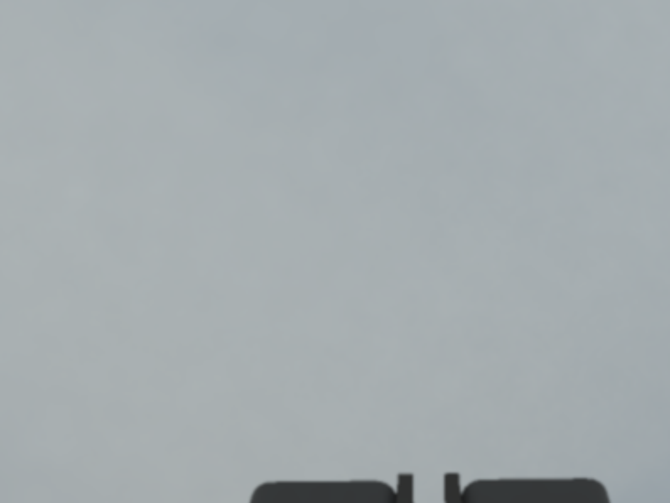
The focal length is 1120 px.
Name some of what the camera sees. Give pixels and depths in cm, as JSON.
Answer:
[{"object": "tray", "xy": [412, 194], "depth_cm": 18.7}]

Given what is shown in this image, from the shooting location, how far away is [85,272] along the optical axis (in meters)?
0.20

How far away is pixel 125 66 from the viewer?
183 millimetres

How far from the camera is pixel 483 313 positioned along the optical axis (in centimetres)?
19.3

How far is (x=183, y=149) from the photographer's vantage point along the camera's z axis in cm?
18.7

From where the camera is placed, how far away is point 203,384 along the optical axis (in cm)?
20.1

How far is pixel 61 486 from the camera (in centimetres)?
20.9

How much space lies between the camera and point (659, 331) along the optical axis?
192 millimetres

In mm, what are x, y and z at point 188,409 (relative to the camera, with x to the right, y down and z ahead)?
(-26, 28, 202)

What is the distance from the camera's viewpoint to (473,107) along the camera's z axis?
0.18 meters
